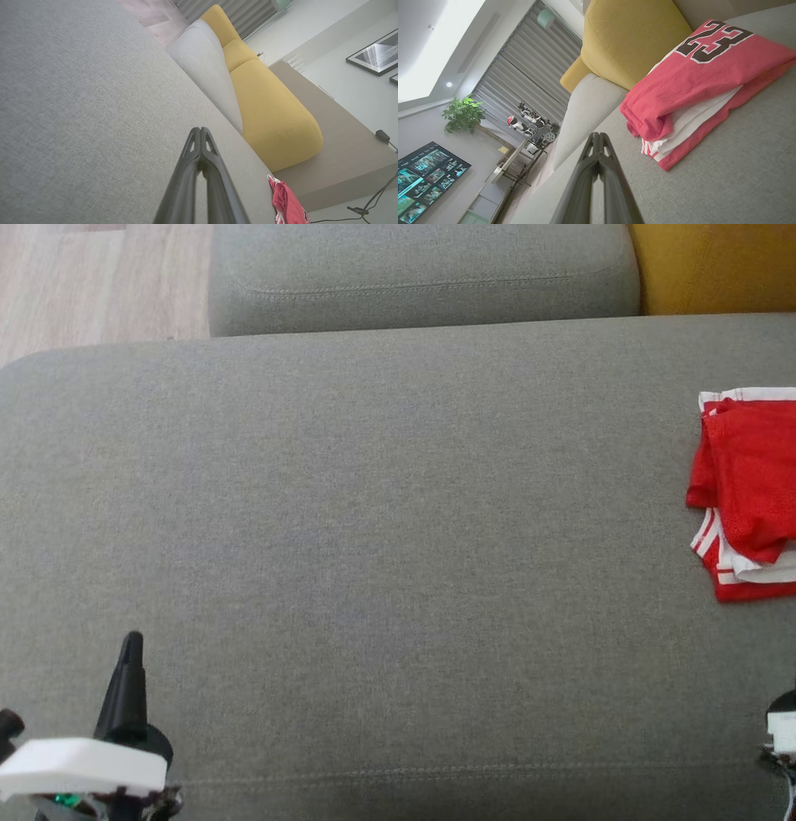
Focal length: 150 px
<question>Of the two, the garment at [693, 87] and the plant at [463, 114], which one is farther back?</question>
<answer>the plant</answer>
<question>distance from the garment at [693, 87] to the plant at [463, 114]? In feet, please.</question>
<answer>12.1 ft</answer>
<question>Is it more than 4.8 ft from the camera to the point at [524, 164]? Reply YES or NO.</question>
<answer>YES</answer>
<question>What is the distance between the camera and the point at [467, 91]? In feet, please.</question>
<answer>11.5 ft</answer>
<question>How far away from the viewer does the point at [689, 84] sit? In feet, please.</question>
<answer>0.7 ft</answer>
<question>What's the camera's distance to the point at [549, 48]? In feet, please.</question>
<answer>11.2 ft</answer>
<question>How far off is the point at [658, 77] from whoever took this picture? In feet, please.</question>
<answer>0.9 ft</answer>
